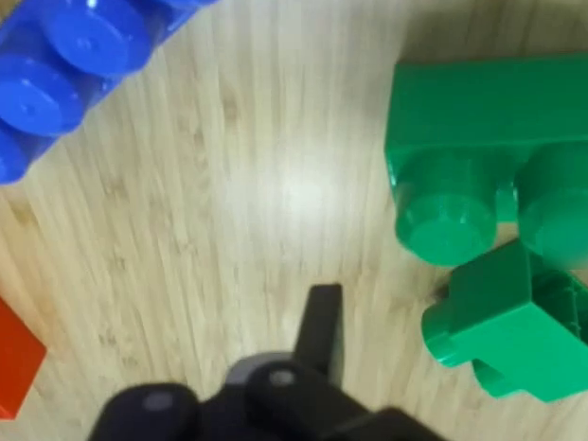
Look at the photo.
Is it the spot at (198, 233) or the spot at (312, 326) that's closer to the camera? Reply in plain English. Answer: The nearer to the camera, of the spot at (198, 233) and the spot at (312, 326), is the spot at (312, 326).
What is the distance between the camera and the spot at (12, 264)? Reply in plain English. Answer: The estimated depth of the spot at (12, 264) from the camera is 12.9 inches.
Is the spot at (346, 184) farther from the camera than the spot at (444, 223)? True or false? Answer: true
